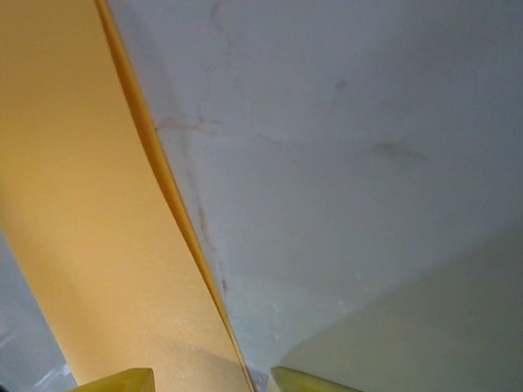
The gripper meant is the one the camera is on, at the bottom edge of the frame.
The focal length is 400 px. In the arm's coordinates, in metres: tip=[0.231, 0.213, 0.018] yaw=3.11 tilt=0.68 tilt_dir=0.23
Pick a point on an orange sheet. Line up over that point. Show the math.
Orange sheet: pixel (47, 127)
Going straight down, the gripper lands at: (231, 365)
Error right in the picture ≈ -0.058 m
Error up in the picture ≈ 0.047 m
Picture right, in the arm's axes = (cos(yaw), sin(yaw)) = (cos(3.11), sin(3.11)) = (-1.000, 0.032)
Picture up, in the arm's axes = (-sin(yaw), cos(yaw)) = (-0.032, -1.000)
Move = error right * picture right + error up * picture up = -0.058 * (-1.000, 0.032) + 0.047 * (-0.032, -1.000) = (0.056, -0.049) m
Goal = tip + move = (0.231, 0.213) + (0.056, -0.049) = (0.287, 0.164) m
Distance to move = sqrt(0.056^2 + (-0.049)^2) = 0.074 m
Lined up to begin with (within 0.02 m)? 0.074 >= 0.02, so no
